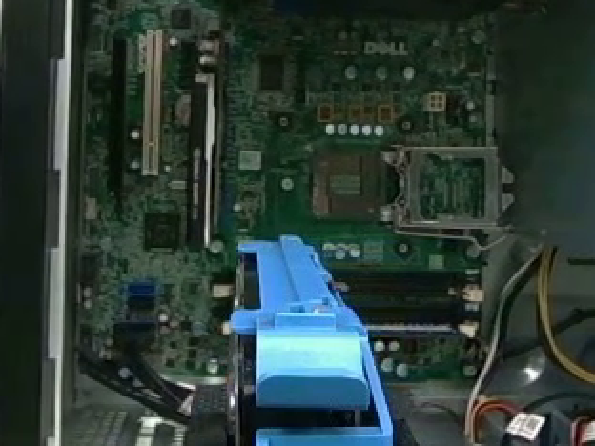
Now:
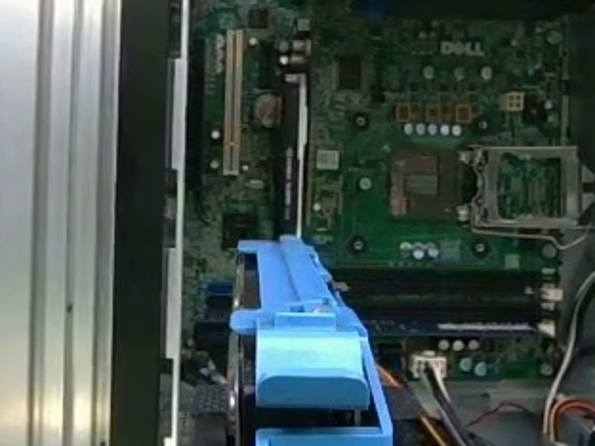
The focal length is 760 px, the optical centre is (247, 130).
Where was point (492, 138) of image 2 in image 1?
[416, 138]
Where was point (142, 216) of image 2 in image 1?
[23, 217]
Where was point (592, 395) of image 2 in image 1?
[513, 396]
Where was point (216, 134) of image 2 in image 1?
[136, 134]
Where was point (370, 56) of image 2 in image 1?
[292, 56]
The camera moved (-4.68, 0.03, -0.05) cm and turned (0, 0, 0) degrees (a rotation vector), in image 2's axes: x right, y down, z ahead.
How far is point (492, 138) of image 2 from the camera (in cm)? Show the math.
Match in image 1: (416, 138)
Lens distortion: small
Corrected for the turn = (416, 138) rotated by (0, 0, 0) degrees = (416, 138)
Parallax in x = 416 − 492 = -76 px
Pixels from centre = 416 − 247 = 169 px
Depth = (focal length × move right − pixels from centre × move ahead) / parallax = (760 × (-4.68) − 169 × (-0.05)) / (-76) = (-3556.8 − (-8.45)) / (-76) = -3548.35 / (-76) = 46.7 cm
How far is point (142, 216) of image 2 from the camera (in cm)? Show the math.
Match in image 1: (23, 217)
Lens distortion: small
Corrected for the turn = (23, 217) rotated by (0, 0, 0) degrees = (23, 217)
Parallax in x = 23 − 142 = -119 px
Pixels from centre = 23 − 247 = -224 px
Depth = (focal length × move right − pixels from centre × move ahead) / parallax = (760 × (-4.68) − (-224) × (-0.05)) / (-119) = (-3556.8 − 11.2) / (-119) = -3568 / (-119) = 30.0 cm
